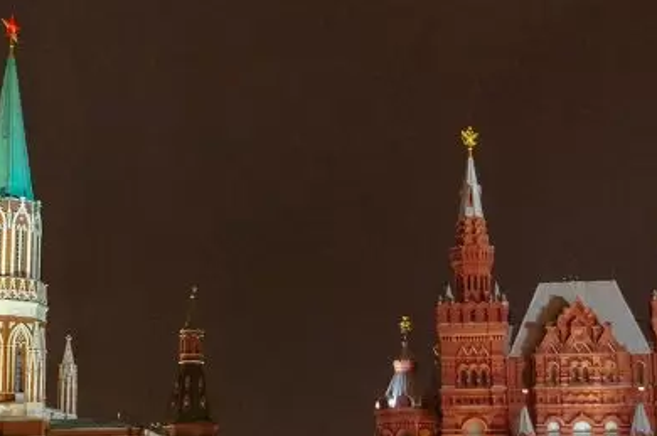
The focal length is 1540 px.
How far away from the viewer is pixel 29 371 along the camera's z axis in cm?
7889

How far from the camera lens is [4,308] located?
257 feet

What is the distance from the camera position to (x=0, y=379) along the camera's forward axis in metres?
78.3

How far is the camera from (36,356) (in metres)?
79.1
